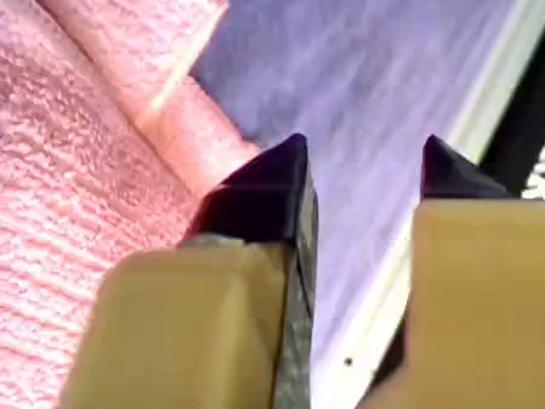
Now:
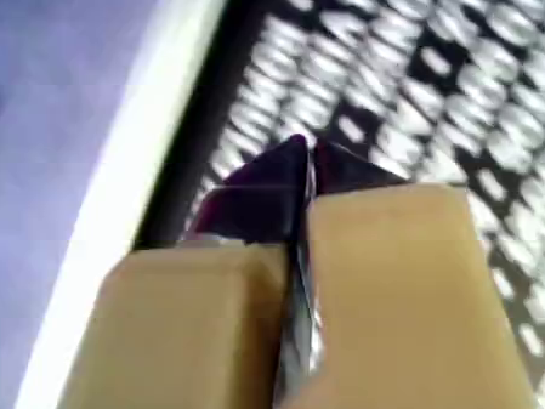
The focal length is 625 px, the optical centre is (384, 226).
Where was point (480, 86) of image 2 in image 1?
out of view
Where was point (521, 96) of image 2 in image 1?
out of view
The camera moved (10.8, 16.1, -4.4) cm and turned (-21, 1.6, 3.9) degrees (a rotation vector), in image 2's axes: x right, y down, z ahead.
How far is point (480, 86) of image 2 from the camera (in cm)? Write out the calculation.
Match in image 1: out of view, so can't triangulate
Depth by eye ≈ 48.4 cm
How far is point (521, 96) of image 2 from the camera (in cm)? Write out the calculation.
Match in image 1: out of view, so can't triangulate
Depth by eye ≈ 47.6 cm
